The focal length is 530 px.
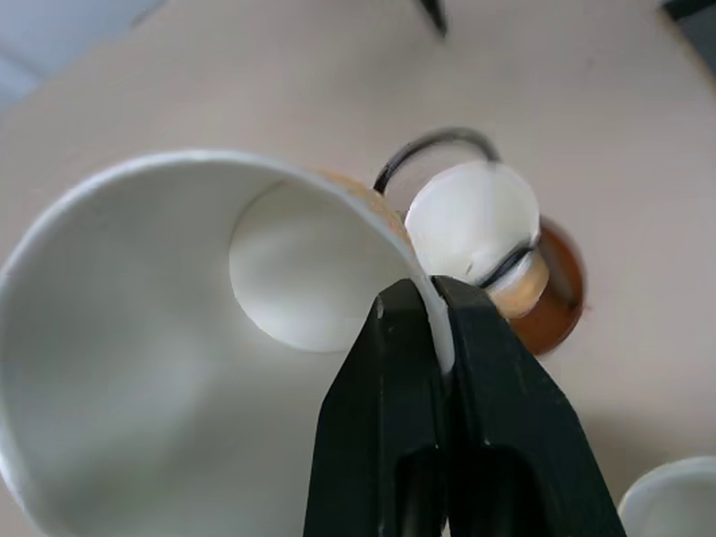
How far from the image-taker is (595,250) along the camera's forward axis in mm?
328

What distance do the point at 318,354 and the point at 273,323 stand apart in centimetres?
1.5

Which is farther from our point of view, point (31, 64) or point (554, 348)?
point (31, 64)

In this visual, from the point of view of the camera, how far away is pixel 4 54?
31.77 inches

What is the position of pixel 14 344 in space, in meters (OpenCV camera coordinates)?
(-0.047, 0.011, 0.073)

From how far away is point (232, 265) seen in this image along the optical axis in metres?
0.138

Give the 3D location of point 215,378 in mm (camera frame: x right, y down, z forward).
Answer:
(-34, 26, 129)

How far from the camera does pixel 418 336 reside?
0.070m

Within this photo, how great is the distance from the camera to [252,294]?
14.3 cm

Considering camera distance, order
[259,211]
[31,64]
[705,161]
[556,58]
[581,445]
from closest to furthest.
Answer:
[581,445] < [259,211] < [705,161] < [556,58] < [31,64]

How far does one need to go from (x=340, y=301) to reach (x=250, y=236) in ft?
0.096

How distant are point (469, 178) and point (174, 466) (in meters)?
0.218

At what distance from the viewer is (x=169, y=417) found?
0.108 m

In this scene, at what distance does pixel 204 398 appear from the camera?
122 mm

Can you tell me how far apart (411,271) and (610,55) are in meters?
0.366

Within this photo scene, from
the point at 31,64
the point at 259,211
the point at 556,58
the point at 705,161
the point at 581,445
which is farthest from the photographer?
the point at 31,64

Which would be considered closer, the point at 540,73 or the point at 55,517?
the point at 55,517

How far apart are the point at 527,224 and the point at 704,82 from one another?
0.613 ft

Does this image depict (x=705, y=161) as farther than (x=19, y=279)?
Yes

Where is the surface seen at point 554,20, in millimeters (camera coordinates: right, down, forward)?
(148, -187, 391)

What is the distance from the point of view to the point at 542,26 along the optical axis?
393 millimetres

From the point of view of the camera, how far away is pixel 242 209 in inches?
5.09

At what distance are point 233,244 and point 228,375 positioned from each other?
0.108 ft
